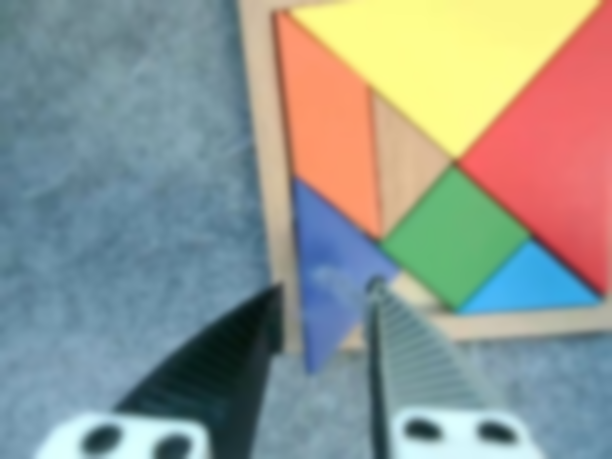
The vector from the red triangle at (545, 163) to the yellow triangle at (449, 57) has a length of 44 millimeters.
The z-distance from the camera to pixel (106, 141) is 148 millimeters.
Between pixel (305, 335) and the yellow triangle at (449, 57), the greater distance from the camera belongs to pixel (305, 335).
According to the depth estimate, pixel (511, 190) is 136 millimeters from the camera.
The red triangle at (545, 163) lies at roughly 134 millimeters from the camera.
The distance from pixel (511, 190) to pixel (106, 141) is 134 millimeters.
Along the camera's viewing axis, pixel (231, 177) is 149 millimeters out.
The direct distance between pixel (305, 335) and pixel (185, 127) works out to 82 millimeters.
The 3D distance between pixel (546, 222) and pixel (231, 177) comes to 104 millimeters.
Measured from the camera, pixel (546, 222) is 138 millimeters away.
